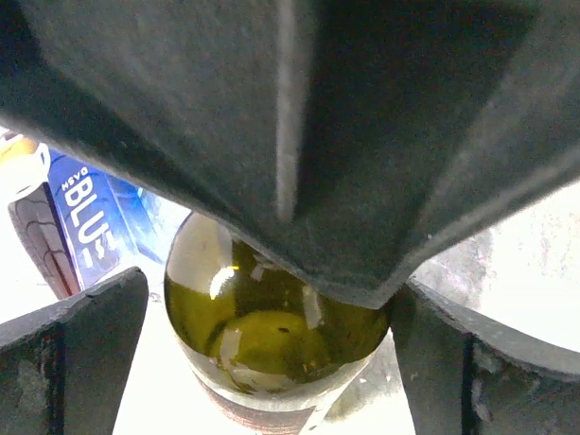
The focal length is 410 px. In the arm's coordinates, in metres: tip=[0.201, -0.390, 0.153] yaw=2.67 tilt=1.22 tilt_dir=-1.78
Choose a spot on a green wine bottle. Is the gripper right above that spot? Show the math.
Green wine bottle: pixel (279, 344)
Spot straight below the gripper: (266, 277)
Offset right in the picture ≈ 0.028 m
Offset up in the picture ≈ -0.023 m
Picture right, in the arm's axes = (cos(yaw), sin(yaw)) = (cos(2.67), sin(2.67)) = (-0.891, 0.454)
Picture up, in the arm's axes = (-sin(yaw), cos(yaw)) = (-0.454, -0.891)
Move = offset right · picture right + offset up · picture up = 0.028 · (-0.891, 0.454) + (-0.023) · (-0.454, -0.891) = (-0.015, 0.033) m
Target = tip + move = (0.201, -0.390) + (-0.015, 0.033) = (0.186, -0.357) m
Distance to move = √((-0.015)² + 0.033²) = 0.036 m
Lined up (within 0.02 m)? 0.036 ≥ 0.02, so no
